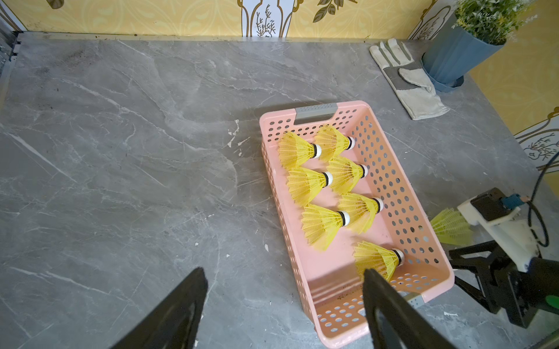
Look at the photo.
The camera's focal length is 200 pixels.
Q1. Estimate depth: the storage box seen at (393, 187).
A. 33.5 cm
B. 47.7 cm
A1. A

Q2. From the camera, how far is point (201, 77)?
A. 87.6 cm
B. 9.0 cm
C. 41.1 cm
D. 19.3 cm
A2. C

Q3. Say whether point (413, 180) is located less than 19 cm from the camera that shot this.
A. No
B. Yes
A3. A

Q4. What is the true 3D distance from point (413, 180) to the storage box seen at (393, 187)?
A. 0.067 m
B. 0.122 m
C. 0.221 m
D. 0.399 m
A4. B

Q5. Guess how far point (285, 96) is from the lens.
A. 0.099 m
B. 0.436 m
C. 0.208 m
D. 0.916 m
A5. B

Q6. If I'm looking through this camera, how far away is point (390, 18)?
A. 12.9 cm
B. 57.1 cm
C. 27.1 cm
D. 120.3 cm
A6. B

